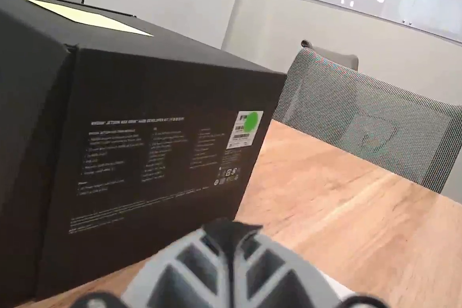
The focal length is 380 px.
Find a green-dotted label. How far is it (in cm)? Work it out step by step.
Location: (247, 123)
Edges: (238, 147), (251, 111)
Apparent size = √((251 - 238)² + (147 - 111)²) = 38 px
Actual size ≈ 3.3 cm
Depth = focal length · actual size / apparent size = 380 · 3.3 / 38 = 33.0 cm
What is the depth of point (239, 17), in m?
2.993
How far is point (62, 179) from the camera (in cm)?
19.2
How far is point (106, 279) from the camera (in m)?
0.251
